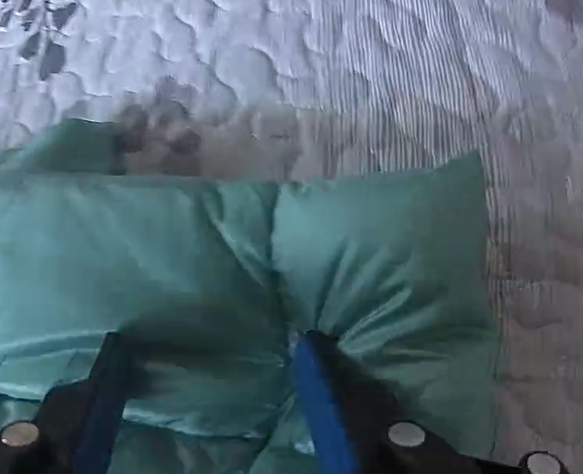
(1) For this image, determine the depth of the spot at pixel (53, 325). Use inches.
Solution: I'd estimate 4.7 inches.
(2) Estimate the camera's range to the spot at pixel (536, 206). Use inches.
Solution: I'd estimate 5.9 inches.
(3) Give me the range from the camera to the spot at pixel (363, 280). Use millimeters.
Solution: Somewhere near 111 millimeters.
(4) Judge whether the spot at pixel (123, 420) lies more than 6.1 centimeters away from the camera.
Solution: Yes.
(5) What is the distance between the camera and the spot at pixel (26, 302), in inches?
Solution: It's 4.7 inches away.
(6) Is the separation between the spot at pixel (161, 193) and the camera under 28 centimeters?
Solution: Yes.
